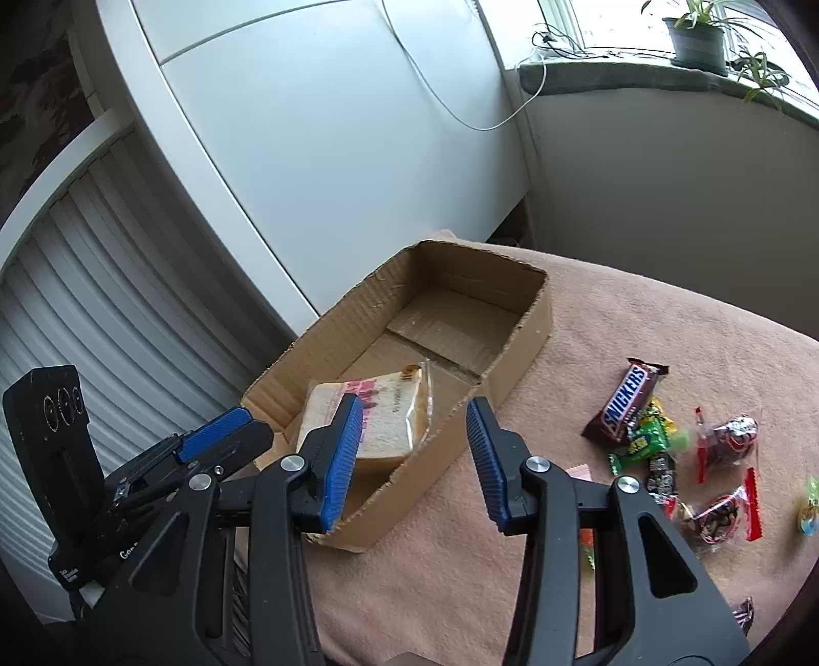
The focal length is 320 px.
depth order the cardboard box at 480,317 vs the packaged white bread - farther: The cardboard box
